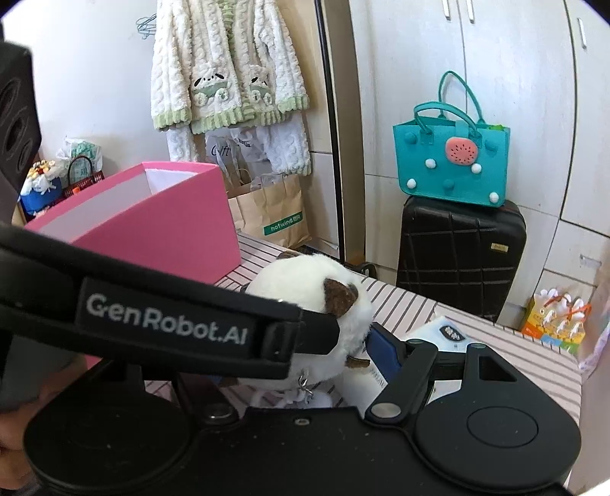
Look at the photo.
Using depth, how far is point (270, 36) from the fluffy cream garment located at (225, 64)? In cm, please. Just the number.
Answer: 22.0
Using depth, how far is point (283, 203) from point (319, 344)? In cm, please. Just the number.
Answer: 105.3
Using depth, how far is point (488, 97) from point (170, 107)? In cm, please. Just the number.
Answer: 93.6
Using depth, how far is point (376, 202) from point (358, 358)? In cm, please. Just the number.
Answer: 92.8
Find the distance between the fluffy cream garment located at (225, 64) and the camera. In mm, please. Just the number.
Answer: 743
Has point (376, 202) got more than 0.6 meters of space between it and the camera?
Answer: yes
